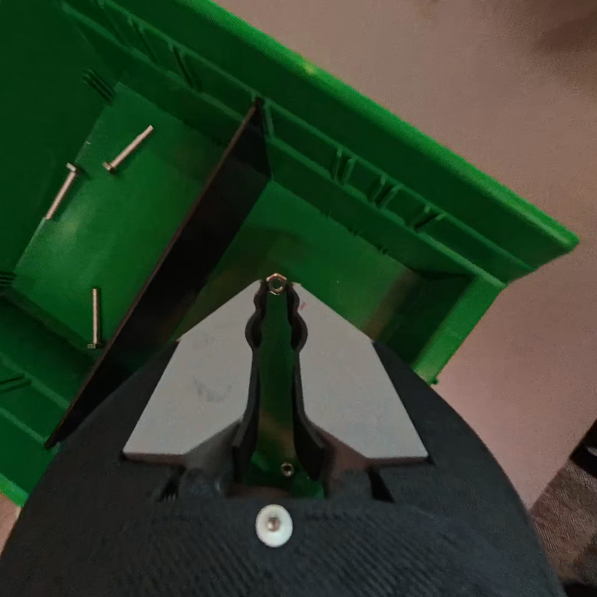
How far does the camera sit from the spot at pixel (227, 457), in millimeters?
68 millimeters
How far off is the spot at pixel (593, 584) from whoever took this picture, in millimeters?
955 millimeters
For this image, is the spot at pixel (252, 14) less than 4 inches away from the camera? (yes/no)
No
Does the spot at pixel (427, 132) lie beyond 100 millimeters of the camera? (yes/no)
Yes
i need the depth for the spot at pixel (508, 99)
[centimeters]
21.6 centimeters
